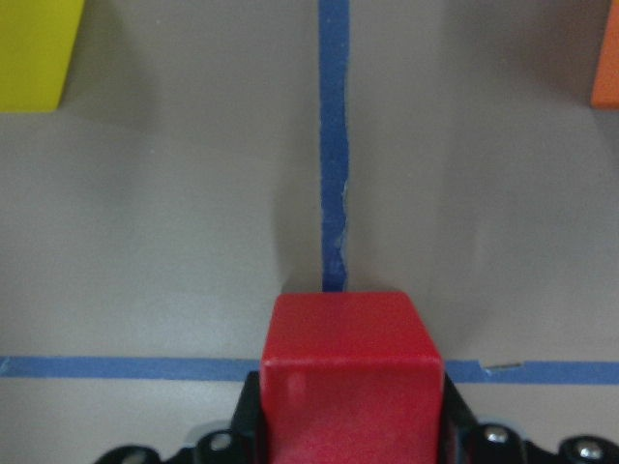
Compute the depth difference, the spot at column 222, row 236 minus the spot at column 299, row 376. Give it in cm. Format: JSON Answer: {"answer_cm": 4.3}
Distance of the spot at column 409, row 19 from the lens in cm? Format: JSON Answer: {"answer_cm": 14.3}
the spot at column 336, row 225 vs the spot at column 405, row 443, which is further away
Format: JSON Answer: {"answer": "spot at column 336, row 225"}
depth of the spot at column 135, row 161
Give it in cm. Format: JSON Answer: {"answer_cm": 16.0}
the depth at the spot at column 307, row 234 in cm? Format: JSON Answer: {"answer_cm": 16.3}
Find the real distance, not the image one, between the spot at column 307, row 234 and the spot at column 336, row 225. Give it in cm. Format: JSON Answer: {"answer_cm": 1.1}
